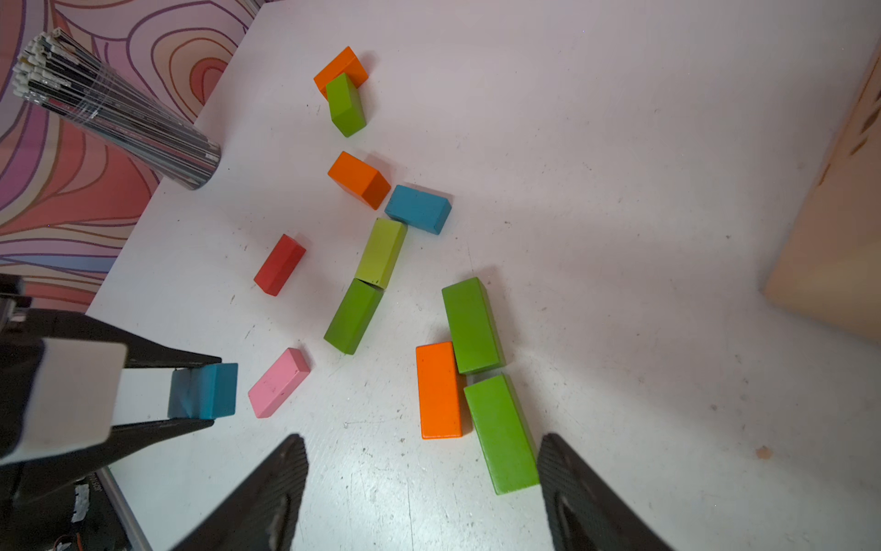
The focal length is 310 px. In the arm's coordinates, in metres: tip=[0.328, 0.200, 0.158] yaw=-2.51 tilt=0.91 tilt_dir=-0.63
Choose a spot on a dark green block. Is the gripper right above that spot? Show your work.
Dark green block: pixel (354, 315)
Going straight down, the gripper lands at: (494, 431)
Offset right in the image ~ -0.123 m
Offset up in the image ~ 0.085 m
Image right, in the arm's axes = (cos(yaw), sin(yaw)) = (cos(-2.51), sin(-2.51)) = (-0.807, -0.590)
Image up, in the arm's axes = (-sin(yaw), cos(yaw)) = (0.590, -0.807)
Move = offset right * image right + offset up * image up = -0.123 * (-0.807, -0.590) + 0.085 * (0.590, -0.807) = (0.149, 0.004) m
Goal = tip + move = (0.328, 0.200) + (0.149, 0.004) = (0.477, 0.204) m
Length of the move = sqrt(0.149**2 + 0.004**2) = 0.149 m
Lined up (within 0.02 m)? 0.149 >= 0.02, so no
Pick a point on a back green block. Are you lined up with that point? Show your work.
Back green block: pixel (345, 104)
Going straight down, the gripper lands at: (494, 431)
Offset right in the image ~ -0.145 m
Offset up in the image ~ 0.313 m
Image right, in the arm's axes = (cos(yaw), sin(yaw)) = (cos(-2.51), sin(-2.51)) = (-0.807, -0.590)
Image up, in the arm's axes = (-sin(yaw), cos(yaw)) = (0.590, -0.807)
Move = offset right * image right + offset up * image up = -0.145 * (-0.807, -0.590) + 0.313 * (0.590, -0.807) = (0.302, -0.167) m
Goal = tip + move = (0.328, 0.200) + (0.302, -0.167) = (0.630, 0.033) m
Length of the move = sqrt(0.302**2 + (-0.167)**2) = 0.345 m
Lined up (within 0.02 m)? 0.345 >= 0.02, so no
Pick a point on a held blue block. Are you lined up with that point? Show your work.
Held blue block: pixel (212, 389)
Going straight down, the gripper lands at: (494, 431)
Offset right in the image ~ -0.158 m
Offset up in the image ~ 0.021 m
Image right, in the arm's axes = (cos(yaw), sin(yaw)) = (cos(-2.51), sin(-2.51)) = (-0.807, -0.590)
Image up, in the arm's axes = (-sin(yaw), cos(yaw)) = (0.590, -0.807)
Move = offset right * image right + offset up * image up = -0.158 * (-0.807, -0.590) + 0.021 * (0.590, -0.807) = (0.140, 0.076) m
Goal = tip + move = (0.328, 0.200) + (0.140, 0.076) = (0.468, 0.276) m
Length of the move = sqrt(0.140**2 + 0.076**2) = 0.159 m
Lined up (within 0.02 m)? 0.159 >= 0.02, so no
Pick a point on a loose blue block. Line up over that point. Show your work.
Loose blue block: pixel (418, 210)
Going straight down, the gripper lands at: (494, 431)
Offset right in the image ~ -0.060 m
Offset up in the image ~ 0.173 m
Image right, in the arm's axes = (cos(yaw), sin(yaw)) = (cos(-2.51), sin(-2.51)) = (-0.807, -0.590)
Image up, in the arm's axes = (-sin(yaw), cos(yaw)) = (0.590, -0.807)
Move = offset right * image right + offset up * image up = -0.060 * (-0.807, -0.590) + 0.173 * (0.590, -0.807) = (0.150, -0.104) m
Goal = tip + move = (0.328, 0.200) + (0.150, -0.104) = (0.478, 0.096) m
Length of the move = sqrt(0.150**2 + (-0.104)**2) = 0.183 m
Lined up already (within 0.02 m)? 0.183 >= 0.02, so no
